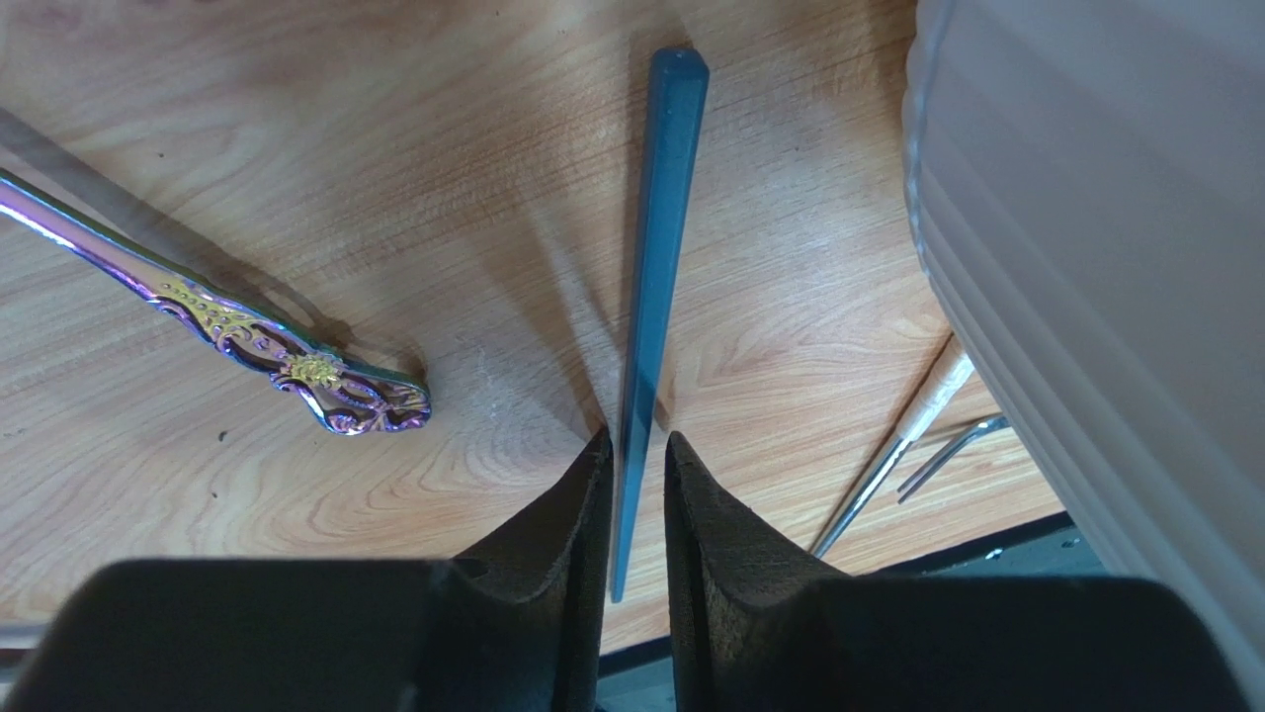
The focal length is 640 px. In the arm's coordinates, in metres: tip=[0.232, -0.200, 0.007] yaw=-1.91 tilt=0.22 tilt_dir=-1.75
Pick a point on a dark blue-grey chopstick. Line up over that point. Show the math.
Dark blue-grey chopstick: at (660, 222)
Spot straight below the gripper: (638, 444)
Offset right in the picture ≈ 0.003 m
Offset up in the picture ≈ 0.064 m
Picture right, in the arm's axes = (cos(yaw), sin(yaw)) = (cos(-1.91), sin(-1.91)) = (-0.333, -0.943)
Picture up, in the arm's axes = (-sin(yaw), cos(yaw)) = (0.943, -0.333)
Move = offset right * picture right + offset up * picture up = 0.003 * (-0.333, -0.943) + 0.064 * (0.943, -0.333) = (0.059, -0.024) m
Target = tip + move = (0.232, -0.200) + (0.059, -0.024) = (0.291, -0.224) m
Length of the move = sqrt(0.059^2 + (-0.024)^2) = 0.064 m
Already lined up (within 0.02 m)? 0.064 >= 0.02, so no
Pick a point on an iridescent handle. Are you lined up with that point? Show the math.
Iridescent handle: at (297, 364)
Spot straight below the gripper: (638, 444)
Offset right in the picture ≈ -0.057 m
Offset up in the picture ≈ 0.045 m
Picture right, in the arm's axes = (cos(yaw), sin(yaw)) = (cos(-1.91), sin(-1.91)) = (-0.333, -0.943)
Picture up, in the arm's axes = (-sin(yaw), cos(yaw)) = (0.943, -0.333)
Move = offset right * picture right + offset up * picture up = -0.057 * (-0.333, -0.943) + 0.045 * (0.943, -0.333) = (0.061, 0.039) m
Target = tip + move = (0.232, -0.200) + (0.061, 0.039) = (0.293, -0.161) m
Length of the move = sqrt(0.061^2 + 0.039^2) = 0.072 m
Lined up (within 0.02 m)? 0.072 >= 0.02, so no
